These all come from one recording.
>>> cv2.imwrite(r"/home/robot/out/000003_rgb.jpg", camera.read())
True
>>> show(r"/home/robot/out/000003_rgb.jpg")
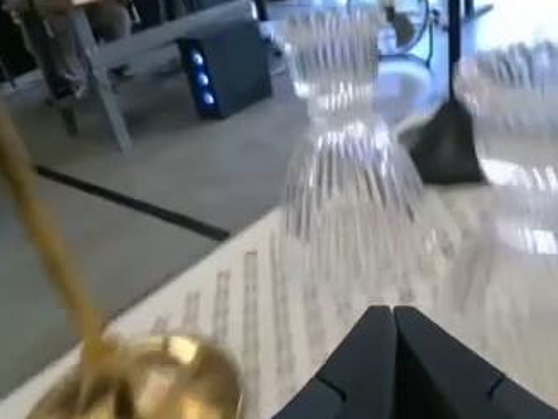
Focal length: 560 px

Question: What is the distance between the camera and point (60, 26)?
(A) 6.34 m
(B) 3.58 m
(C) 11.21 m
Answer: (B)

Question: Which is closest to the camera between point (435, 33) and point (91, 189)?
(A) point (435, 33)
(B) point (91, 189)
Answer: (B)

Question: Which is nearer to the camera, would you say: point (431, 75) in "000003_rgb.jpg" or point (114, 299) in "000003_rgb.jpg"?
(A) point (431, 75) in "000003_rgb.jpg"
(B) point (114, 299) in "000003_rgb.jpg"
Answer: (B)

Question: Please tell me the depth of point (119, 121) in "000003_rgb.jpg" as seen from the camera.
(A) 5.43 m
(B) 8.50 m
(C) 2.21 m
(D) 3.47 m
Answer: (D)

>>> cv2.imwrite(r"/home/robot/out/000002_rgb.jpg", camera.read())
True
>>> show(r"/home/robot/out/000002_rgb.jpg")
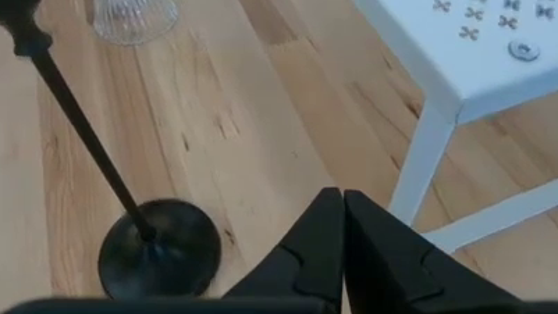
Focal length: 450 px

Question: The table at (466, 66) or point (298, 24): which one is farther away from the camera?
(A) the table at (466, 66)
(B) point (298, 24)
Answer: (B)

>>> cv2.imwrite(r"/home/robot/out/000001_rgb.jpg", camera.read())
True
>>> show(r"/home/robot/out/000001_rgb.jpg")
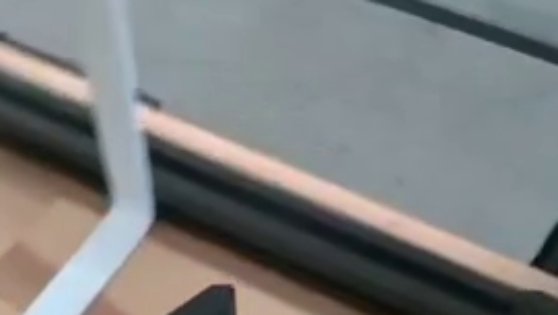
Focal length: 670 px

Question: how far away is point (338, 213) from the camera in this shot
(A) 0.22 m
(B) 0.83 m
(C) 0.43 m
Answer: (A)

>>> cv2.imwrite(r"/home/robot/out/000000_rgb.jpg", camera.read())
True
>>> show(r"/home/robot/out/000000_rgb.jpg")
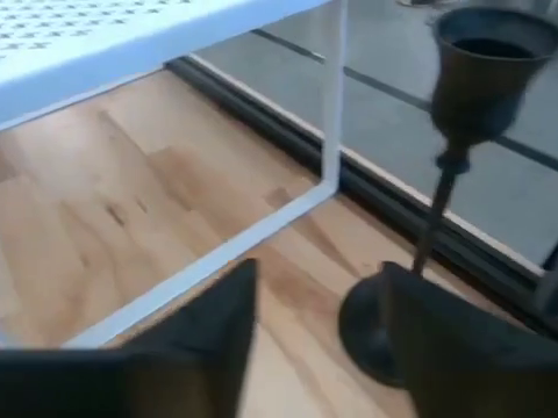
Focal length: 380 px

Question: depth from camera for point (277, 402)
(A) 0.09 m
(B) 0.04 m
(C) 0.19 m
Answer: (C)

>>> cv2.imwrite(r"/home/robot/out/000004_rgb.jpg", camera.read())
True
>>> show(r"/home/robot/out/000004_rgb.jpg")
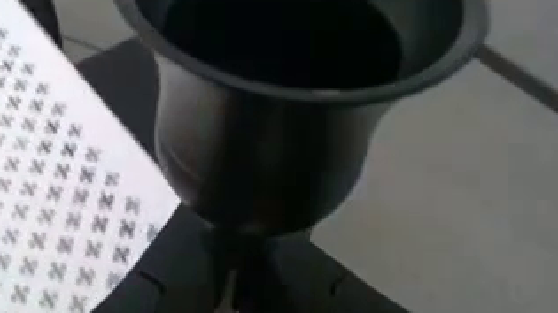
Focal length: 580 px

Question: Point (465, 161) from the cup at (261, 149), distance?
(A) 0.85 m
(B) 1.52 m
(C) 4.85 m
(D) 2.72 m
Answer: (B)

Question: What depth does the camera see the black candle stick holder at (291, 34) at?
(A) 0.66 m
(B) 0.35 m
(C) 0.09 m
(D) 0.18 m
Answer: (C)

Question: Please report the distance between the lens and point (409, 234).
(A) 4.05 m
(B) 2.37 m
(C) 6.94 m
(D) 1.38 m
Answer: (D)

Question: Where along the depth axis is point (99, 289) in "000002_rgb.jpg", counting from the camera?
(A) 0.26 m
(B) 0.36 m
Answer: (A)

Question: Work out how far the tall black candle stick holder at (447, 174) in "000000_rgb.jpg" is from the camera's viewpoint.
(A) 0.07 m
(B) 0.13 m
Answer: (B)

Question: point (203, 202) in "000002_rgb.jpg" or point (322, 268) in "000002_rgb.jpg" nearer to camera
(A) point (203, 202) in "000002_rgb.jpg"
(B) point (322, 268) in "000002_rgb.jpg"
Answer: (B)

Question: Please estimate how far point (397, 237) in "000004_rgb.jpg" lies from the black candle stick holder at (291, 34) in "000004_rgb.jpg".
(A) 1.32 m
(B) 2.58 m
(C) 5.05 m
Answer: (A)

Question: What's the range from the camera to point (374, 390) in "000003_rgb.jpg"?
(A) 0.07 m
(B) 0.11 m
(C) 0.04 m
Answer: (A)

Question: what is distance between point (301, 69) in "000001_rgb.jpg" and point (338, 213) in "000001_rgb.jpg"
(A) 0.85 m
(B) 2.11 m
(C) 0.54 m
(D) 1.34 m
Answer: (D)

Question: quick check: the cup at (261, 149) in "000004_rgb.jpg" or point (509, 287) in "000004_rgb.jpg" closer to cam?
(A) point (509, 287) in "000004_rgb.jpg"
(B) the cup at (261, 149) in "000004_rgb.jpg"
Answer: (B)

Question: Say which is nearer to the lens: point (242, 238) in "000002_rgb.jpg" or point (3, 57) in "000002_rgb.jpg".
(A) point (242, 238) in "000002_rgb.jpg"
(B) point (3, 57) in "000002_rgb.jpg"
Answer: (A)

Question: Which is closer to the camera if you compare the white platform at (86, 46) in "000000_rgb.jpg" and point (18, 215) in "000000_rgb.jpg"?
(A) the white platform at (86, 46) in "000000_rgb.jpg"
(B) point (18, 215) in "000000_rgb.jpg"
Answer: (A)

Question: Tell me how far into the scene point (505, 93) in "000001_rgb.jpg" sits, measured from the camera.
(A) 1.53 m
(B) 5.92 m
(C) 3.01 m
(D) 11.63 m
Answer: (A)

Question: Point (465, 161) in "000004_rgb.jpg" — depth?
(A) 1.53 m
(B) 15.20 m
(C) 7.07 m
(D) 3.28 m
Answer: (A)

